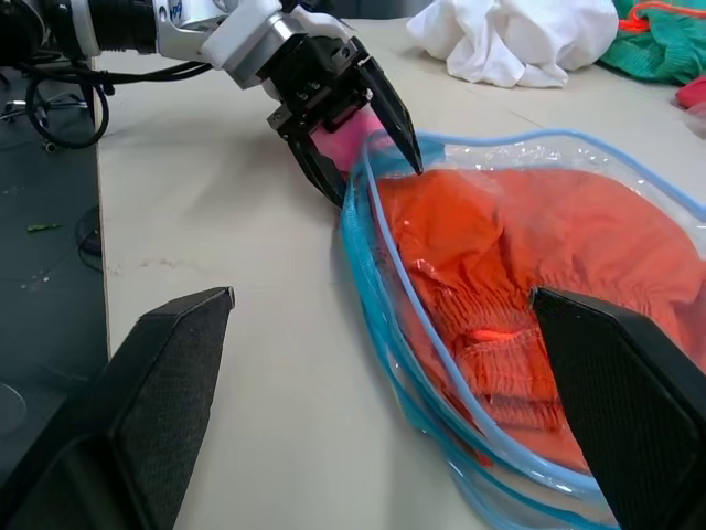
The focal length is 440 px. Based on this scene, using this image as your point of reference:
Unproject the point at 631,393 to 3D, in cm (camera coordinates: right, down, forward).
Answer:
(4.3, 2.0, 6.6)

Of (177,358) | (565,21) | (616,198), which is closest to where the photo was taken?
(177,358)

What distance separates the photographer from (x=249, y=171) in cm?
34.2

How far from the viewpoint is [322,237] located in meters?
0.279

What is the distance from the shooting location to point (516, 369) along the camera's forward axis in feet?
0.577

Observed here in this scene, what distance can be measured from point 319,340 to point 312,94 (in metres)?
0.147

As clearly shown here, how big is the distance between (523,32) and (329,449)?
53.0 centimetres

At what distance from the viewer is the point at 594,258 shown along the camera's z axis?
8.88 inches

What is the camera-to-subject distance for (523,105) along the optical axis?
0.503 meters

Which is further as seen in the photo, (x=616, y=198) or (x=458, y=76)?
(x=458, y=76)

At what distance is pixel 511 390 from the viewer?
0.170m

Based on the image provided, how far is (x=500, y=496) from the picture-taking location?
0.512 feet

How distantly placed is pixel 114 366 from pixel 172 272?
0.207 m

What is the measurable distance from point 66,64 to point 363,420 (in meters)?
0.326

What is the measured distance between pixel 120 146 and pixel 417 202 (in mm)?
272

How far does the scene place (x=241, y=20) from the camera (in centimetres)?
24.0

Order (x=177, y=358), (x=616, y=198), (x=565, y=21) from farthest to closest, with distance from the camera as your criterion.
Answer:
(x=565, y=21)
(x=616, y=198)
(x=177, y=358)

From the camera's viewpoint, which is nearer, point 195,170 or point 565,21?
point 195,170

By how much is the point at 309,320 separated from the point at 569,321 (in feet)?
0.515

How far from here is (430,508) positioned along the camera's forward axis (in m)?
0.157

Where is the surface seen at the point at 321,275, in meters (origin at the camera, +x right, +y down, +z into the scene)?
(-0.015, 0.006, 0.253)

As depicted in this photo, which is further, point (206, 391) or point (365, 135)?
point (365, 135)

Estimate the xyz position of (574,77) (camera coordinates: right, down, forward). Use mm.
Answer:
(307, -253, 586)
